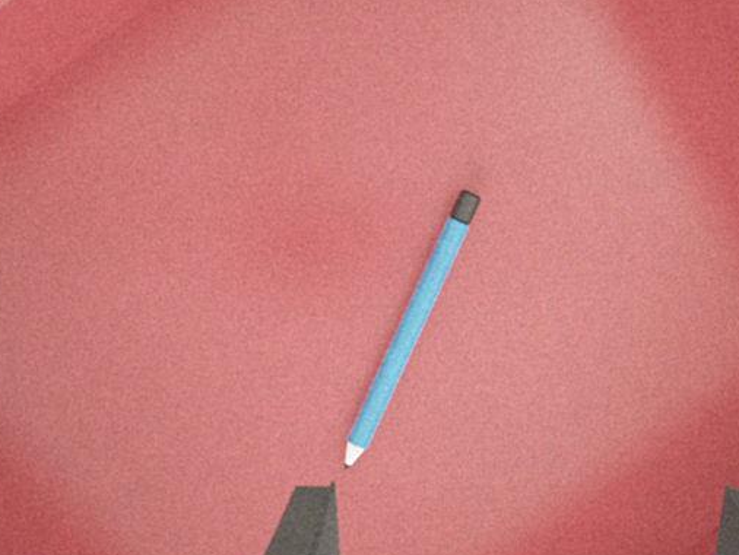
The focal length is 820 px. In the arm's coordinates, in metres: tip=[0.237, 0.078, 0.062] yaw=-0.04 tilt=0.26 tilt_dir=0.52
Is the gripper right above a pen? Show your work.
Pen: at (412, 323)
Going straight down, the gripper lands at: (391, 304)
Error right in the image: about 0.006 m
Error up in the image: about -0.006 m
Image right, in the arm's axes = (cos(yaw), sin(yaw)) = (cos(-0.04), sin(-0.04)) = (0.999, -0.040)
Image up, in the arm's axes = (-sin(yaw), cos(yaw)) = (0.040, 0.999)
Move = error right * image right + error up * image up = 0.006 * (0.999, -0.040) + (-0.006) * (0.040, 0.999) = (0.006, -0.006) m
Goal = tip + move = (0.237, 0.078) + (0.006, -0.006) = (0.243, 0.072) m
Distance to move = sqrt(0.006^2 + (-0.006)^2) = 0.008 m
Lined up (within 0.02 m)? 0.008 < 0.02, so yes
